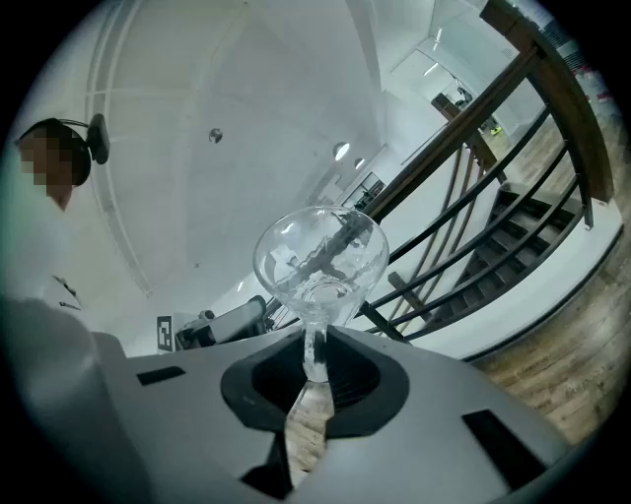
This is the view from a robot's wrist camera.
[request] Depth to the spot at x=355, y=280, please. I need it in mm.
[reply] 128 mm
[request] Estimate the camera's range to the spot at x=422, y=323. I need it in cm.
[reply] 220.8 cm
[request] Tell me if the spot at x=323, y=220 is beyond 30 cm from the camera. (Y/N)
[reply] N
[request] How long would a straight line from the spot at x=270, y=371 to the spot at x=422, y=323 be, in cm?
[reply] 304.9 cm
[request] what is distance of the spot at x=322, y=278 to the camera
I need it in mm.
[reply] 135 mm
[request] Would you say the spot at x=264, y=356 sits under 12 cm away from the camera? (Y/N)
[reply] Y
